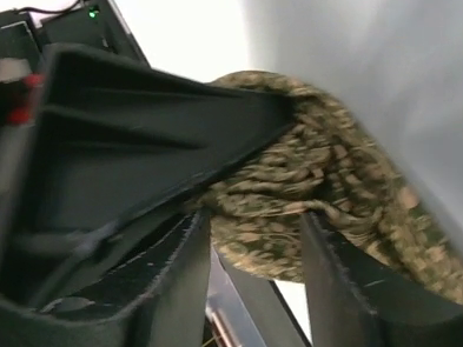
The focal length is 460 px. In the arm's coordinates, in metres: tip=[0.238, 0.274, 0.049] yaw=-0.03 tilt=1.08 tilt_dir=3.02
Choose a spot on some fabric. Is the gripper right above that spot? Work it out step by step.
Fabric: at (326, 167)
Spot straight below the gripper: (256, 213)
Offset right in the picture ≈ 0.001 m
Offset up in the picture ≈ 0.008 m
Picture right, in the arm's axes = (cos(yaw), sin(yaw)) = (cos(-0.03), sin(-0.03)) = (1.000, -0.030)
Picture up, in the arm's axes = (-sin(yaw), cos(yaw)) = (0.030, 1.000)
Move = offset right * picture right + offset up * picture up = 0.001 * (1.000, -0.030) + 0.008 * (0.030, 1.000) = (0.001, 0.008) m
New position = tip + move = (0.238, 0.274) + (0.001, 0.008) = (0.239, 0.282) m
Length of the move = sqrt(0.001^2 + 0.008^2) = 0.008 m
Lined up (within 0.02 m)? 0.008 < 0.02, so yes
